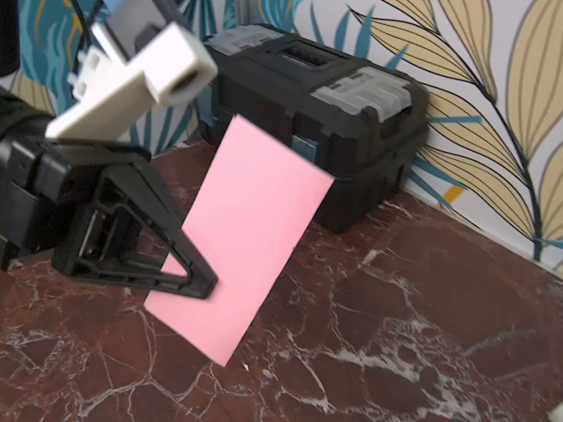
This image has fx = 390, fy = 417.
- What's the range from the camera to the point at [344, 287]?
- Approx. 0.549 m.
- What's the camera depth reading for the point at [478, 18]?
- Approx. 0.549 m.
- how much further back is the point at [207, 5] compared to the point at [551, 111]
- Approx. 0.275 m.
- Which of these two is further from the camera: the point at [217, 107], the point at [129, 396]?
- The point at [217, 107].
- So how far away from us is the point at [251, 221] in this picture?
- Approx. 0.207 m.
